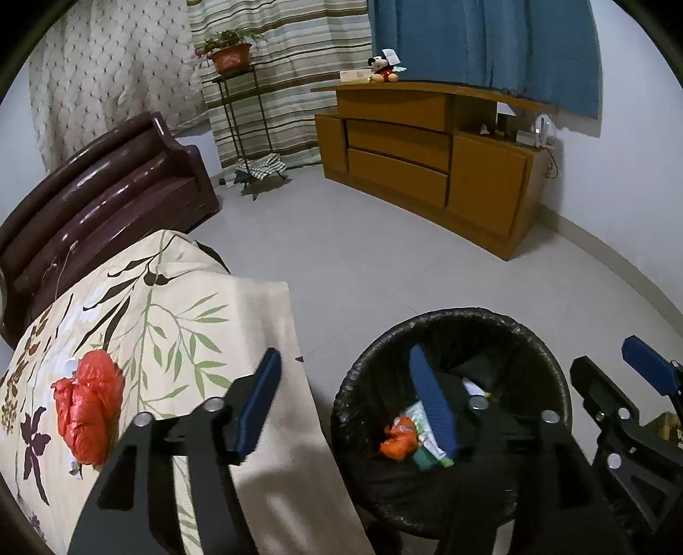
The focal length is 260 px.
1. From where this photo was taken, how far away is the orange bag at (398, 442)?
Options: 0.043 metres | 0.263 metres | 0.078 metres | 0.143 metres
0.263 metres
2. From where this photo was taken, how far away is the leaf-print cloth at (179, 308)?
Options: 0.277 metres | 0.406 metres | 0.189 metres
0.189 metres
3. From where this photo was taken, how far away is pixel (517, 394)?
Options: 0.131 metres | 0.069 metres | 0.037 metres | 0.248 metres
0.248 metres
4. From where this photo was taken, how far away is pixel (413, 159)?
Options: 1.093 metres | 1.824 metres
1.093 metres
